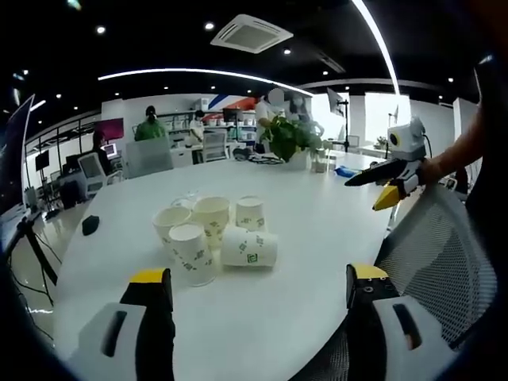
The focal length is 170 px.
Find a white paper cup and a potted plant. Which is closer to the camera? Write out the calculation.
White paper cup: at (171, 216), depth ≈ 26.6 cm
Potted plant: at (291, 139), depth ≈ 81.4 cm
Comparison: 26.6 < 81.4
Answer: white paper cup
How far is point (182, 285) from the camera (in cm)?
21.6
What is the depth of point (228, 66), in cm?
347.1
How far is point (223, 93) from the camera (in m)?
5.167
